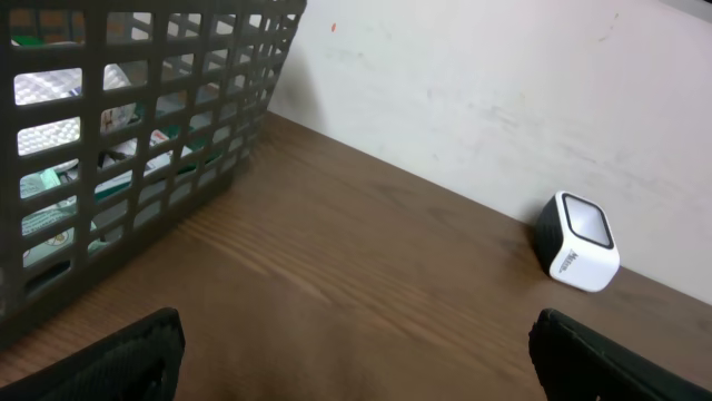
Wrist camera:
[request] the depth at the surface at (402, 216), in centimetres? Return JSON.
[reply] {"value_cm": 49.5}
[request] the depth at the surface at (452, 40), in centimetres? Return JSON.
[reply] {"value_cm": 52.9}
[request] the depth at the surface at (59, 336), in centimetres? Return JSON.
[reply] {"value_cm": 22.5}
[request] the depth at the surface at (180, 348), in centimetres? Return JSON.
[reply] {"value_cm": 9.8}
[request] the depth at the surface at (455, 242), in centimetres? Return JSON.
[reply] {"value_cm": 48.9}
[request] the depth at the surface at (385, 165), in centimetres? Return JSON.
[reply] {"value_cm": 61.8}
